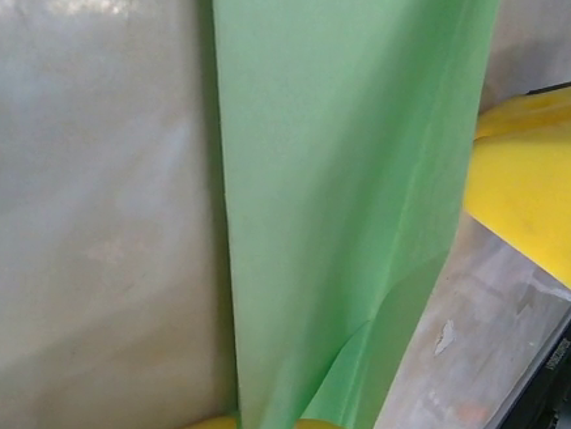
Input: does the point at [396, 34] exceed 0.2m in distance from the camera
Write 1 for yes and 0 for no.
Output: 0
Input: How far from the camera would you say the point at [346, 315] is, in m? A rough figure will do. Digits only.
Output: 0.11
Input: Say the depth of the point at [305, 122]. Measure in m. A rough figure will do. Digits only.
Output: 0.09
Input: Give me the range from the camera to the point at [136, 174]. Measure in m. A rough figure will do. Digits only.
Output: 0.06
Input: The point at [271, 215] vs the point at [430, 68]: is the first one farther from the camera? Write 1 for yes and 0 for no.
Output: 0
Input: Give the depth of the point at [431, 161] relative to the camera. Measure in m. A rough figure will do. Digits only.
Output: 0.12
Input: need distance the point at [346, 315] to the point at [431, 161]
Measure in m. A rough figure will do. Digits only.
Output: 0.04
